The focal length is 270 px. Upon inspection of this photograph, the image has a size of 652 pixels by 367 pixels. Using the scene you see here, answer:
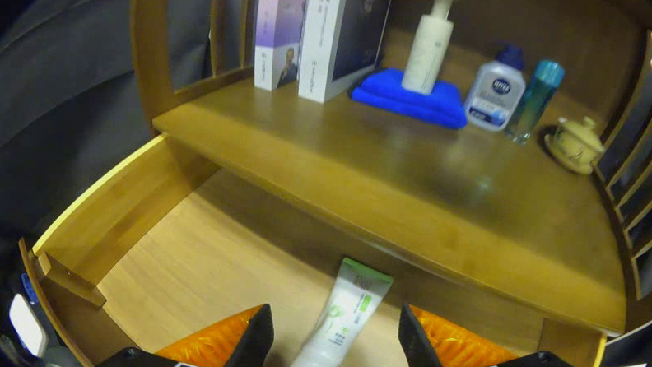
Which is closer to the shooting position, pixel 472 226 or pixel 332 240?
pixel 472 226

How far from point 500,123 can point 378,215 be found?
24.6 cm

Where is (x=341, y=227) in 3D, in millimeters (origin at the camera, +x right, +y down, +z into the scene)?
(10, 33, 174)

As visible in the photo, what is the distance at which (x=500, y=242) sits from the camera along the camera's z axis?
16.2 centimetres

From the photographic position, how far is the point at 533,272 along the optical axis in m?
0.14

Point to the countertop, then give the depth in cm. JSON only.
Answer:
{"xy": [405, 184], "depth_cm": 20.0}

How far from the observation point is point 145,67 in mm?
201

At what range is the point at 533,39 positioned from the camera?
0.25 meters

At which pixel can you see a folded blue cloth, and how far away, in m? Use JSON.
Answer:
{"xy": [409, 99], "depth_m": 0.286}

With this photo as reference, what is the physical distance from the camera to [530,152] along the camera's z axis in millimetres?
279

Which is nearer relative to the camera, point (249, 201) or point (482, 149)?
point (482, 149)

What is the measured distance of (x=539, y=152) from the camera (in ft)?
0.93

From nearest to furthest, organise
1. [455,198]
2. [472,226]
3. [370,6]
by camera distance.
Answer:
[472,226] < [455,198] < [370,6]

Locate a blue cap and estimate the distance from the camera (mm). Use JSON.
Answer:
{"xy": [510, 57], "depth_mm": 227}

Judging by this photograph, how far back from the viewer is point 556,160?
27.7cm

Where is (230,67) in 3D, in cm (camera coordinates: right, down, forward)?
(-12.8, -17.9, 31.3)

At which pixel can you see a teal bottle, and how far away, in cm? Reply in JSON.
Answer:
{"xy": [537, 99], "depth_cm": 24.4}

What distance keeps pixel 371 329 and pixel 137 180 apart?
0.29 meters

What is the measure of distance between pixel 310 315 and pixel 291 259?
0.234ft

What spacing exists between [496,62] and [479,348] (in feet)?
1.07

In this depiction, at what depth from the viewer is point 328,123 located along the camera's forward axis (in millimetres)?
261

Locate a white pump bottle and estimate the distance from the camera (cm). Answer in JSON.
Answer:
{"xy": [430, 45], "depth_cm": 27.5}

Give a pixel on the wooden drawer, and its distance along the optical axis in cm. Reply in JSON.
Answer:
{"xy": [142, 206], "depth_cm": 25.7}
